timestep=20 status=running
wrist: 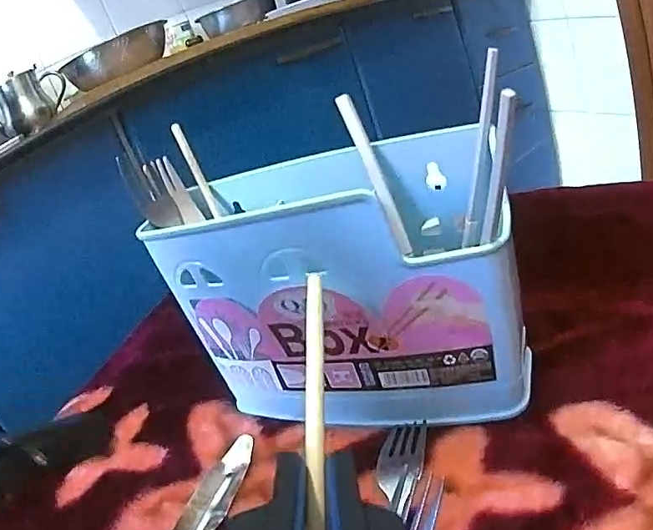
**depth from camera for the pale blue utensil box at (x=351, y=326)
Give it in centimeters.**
24.9 cm

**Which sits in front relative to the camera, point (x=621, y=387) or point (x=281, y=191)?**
point (x=621, y=387)

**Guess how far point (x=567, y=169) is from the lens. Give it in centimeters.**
155.6 cm

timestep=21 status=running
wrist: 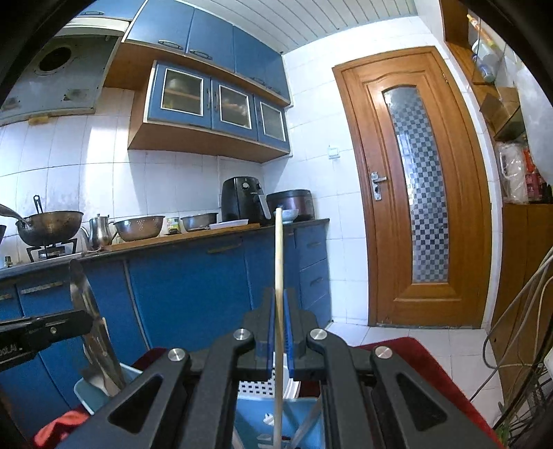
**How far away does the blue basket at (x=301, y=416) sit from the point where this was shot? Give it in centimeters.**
9.9 cm

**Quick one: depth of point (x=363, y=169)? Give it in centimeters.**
124.8 cm

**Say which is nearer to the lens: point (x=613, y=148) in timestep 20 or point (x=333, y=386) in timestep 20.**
point (x=333, y=386) in timestep 20

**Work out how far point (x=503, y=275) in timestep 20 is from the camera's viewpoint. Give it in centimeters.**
22.1 cm

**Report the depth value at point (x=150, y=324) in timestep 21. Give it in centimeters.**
52.8 cm

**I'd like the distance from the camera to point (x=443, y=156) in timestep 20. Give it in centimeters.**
25.4 cm

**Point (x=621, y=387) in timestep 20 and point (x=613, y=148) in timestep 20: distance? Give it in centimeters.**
142.5 cm

